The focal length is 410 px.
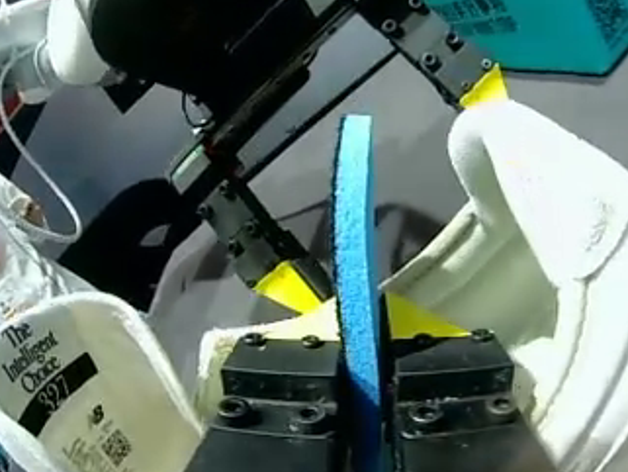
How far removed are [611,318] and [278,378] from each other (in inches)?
2.97

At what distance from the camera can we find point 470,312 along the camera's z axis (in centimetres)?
14.0

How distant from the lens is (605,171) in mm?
81

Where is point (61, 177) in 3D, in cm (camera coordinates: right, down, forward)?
(-164.0, -28.3, 231.9)

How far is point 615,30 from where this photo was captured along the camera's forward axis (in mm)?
225

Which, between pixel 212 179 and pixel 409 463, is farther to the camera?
pixel 212 179

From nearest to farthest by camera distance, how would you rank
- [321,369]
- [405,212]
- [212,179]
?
[321,369]
[212,179]
[405,212]

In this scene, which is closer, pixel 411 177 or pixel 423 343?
pixel 423 343

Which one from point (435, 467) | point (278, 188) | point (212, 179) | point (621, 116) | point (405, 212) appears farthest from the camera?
point (278, 188)

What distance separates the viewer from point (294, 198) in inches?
22.92

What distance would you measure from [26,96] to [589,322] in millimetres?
711

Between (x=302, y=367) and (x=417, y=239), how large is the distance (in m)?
0.229

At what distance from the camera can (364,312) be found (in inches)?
3.53

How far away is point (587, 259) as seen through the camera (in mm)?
81

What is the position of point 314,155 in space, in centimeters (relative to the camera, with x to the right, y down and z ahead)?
(-0.1, -13.3, 68.4)

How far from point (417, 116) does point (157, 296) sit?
548 mm

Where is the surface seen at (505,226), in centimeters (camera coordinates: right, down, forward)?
(5.9, -0.1, 11.9)

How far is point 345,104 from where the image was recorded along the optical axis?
0.810 m

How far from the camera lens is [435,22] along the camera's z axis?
133 mm

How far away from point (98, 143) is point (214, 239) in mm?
2061

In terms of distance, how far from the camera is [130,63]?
12.2cm

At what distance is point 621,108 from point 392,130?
1.029ft

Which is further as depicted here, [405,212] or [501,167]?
[405,212]
